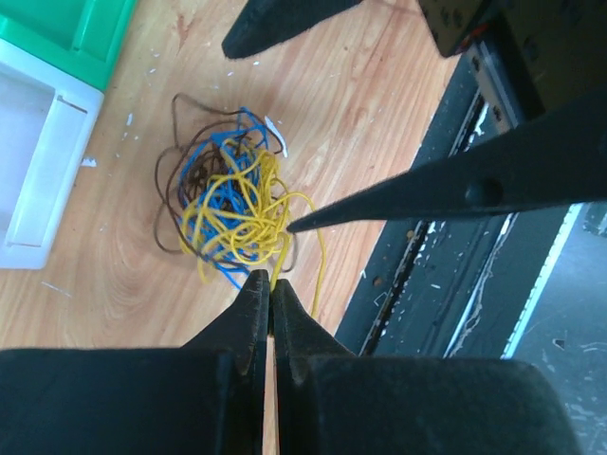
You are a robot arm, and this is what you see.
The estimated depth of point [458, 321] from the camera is 0.367 metres.
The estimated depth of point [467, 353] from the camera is 0.370 metres.
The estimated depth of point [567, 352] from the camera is 0.399 metres.
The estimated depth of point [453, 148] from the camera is 0.360 metres.
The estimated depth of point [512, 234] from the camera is 0.370 metres.
